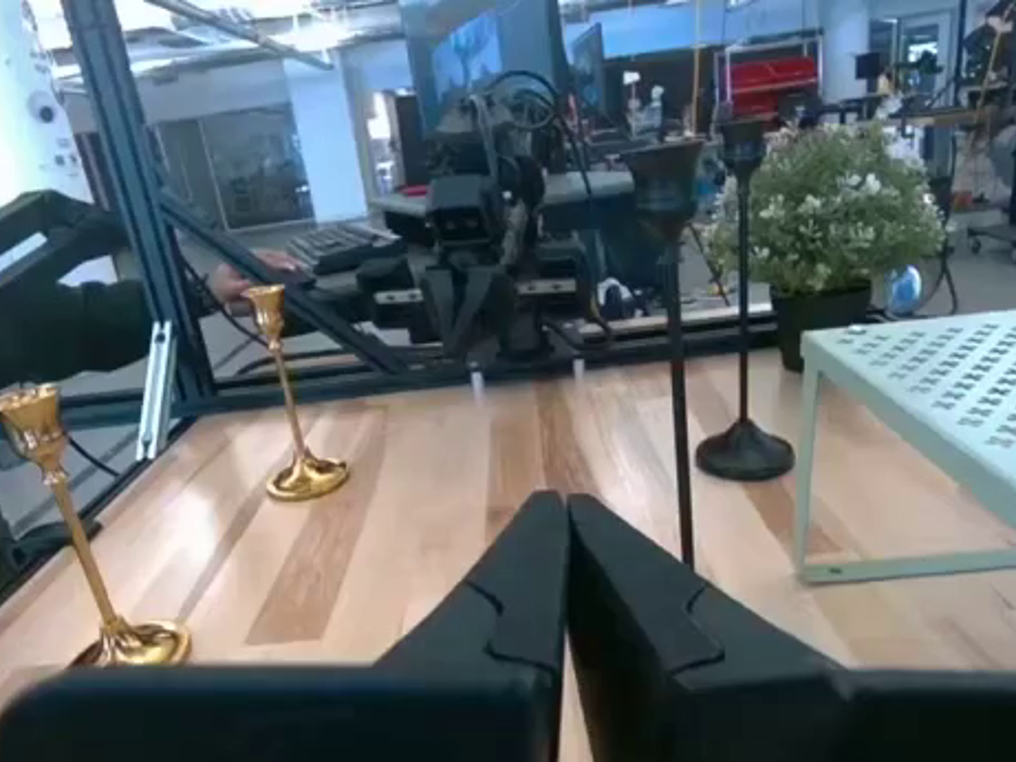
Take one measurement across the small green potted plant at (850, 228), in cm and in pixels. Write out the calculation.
True size ≈ 15.0 cm
Edge pixels: (749, 267), (930, 198)
Size in the image = √((930 − 749)² + (267 − 198)²) = 194 px
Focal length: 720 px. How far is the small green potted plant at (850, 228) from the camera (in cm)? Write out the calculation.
Distance = focal length × true size ÷ size in the image = 720 × 15.0 ÷ 194 = 55.7 cm
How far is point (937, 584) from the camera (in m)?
0.358
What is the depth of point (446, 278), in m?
0.555
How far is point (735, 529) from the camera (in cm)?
42.9
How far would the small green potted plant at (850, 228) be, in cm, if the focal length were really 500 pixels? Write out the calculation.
Distance = focal length × true size ÷ size in the image = 500 × 15.0 ÷ 194 = 38.7 cm
